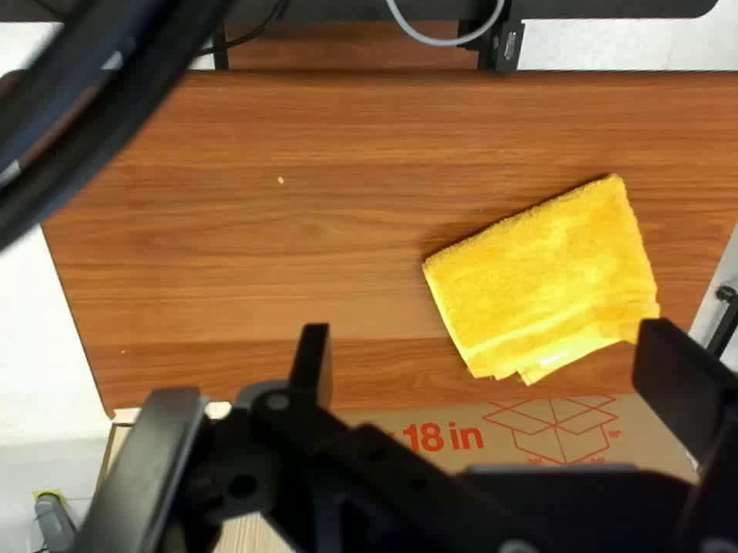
**distance from camera to the point at [471, 178], in meters? Answer in JSON.**
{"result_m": 0.459}

**What's the depth to the folded towel at [549, 280], in meters? Answer in JSON.**
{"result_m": 0.501}

**What distance separates the tabletop at [220, 260] from the camera, in meters? Answer in JSON.**
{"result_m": 0.492}

